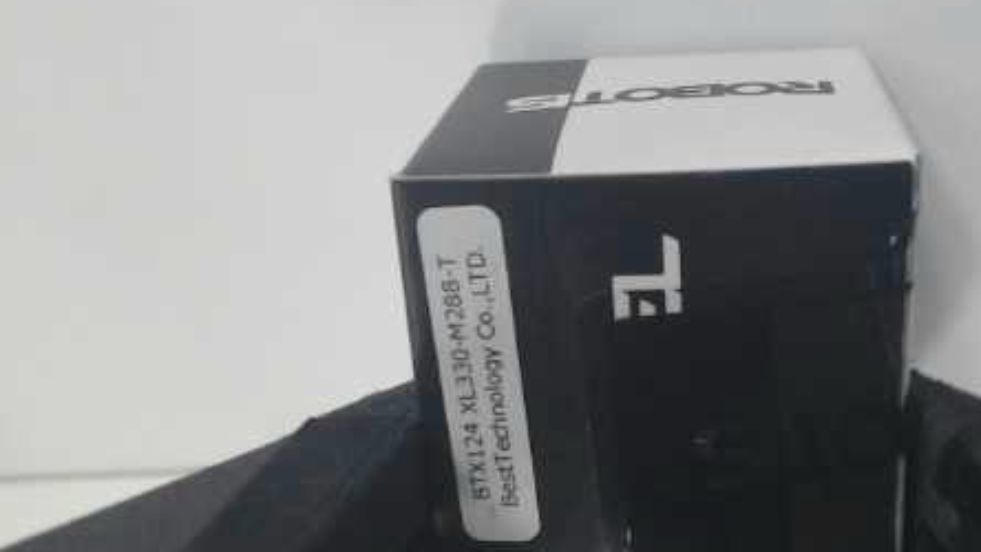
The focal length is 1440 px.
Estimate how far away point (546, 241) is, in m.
0.125
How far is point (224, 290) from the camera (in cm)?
20.0
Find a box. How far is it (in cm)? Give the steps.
Position in the image: (655, 248)
Edges: (421, 391), (903, 373)
Size in pixels = sqrt((903 - 421)**2 + (391 - 373)**2) = 482 px
Real size ~ 4.4 cm
Depth = focal length * real size / size in pixels = 1440 * 4.4 / 482 = 13.1 cm
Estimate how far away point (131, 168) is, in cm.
19.3
